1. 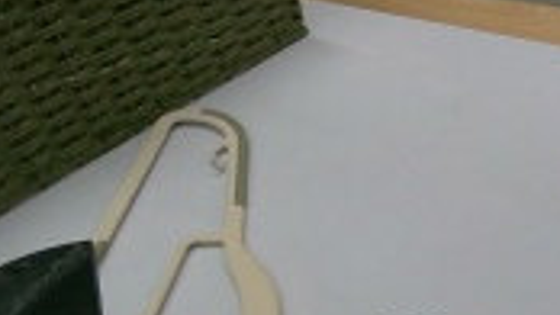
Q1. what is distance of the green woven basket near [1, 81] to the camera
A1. The green woven basket near [1, 81] sits about 429 millimetres away.

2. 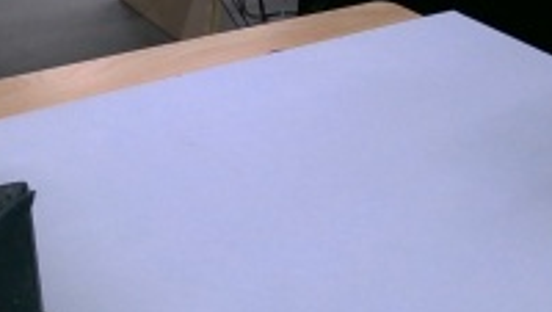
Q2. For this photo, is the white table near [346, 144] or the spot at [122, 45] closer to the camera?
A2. The white table near [346, 144] is in front.

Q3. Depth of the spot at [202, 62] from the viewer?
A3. 594 millimetres from the camera.

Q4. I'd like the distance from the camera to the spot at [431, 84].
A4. Maybe 574 millimetres.

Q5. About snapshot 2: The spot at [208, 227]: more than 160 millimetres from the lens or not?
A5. yes

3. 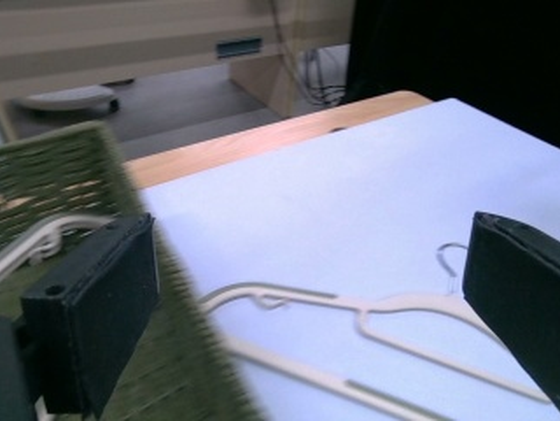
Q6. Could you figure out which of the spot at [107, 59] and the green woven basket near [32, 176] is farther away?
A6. Farther: the spot at [107, 59]

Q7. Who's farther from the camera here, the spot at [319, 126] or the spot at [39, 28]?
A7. The spot at [39, 28] is further.

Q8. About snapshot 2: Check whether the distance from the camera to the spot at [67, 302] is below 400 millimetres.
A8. yes

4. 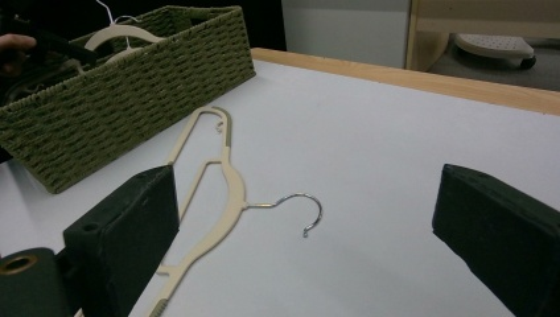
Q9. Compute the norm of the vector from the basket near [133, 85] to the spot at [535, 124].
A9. About 497 millimetres apart.

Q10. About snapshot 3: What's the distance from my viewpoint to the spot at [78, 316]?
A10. Roughly 61 millimetres.

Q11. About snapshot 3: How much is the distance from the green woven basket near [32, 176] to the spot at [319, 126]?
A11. ~434 millimetres

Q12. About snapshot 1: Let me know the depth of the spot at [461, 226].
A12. Approximately 338 millimetres.

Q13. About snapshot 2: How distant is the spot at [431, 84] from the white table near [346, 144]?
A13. 153 millimetres

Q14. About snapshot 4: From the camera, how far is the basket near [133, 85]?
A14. About 397 millimetres.

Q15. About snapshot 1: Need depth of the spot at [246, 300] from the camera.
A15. Roughly 328 millimetres from the viewpoint.

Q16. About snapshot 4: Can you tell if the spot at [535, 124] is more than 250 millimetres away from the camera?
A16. yes

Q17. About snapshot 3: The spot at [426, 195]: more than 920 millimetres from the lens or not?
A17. no

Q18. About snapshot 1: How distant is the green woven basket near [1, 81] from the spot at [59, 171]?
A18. That's roughly 66 millimetres.

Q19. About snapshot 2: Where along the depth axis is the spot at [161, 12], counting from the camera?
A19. 2047 millimetres.

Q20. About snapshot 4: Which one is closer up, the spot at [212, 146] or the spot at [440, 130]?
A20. The spot at [440, 130], by the look of it.

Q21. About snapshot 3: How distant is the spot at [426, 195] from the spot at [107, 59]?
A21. About 1256 millimetres apart.

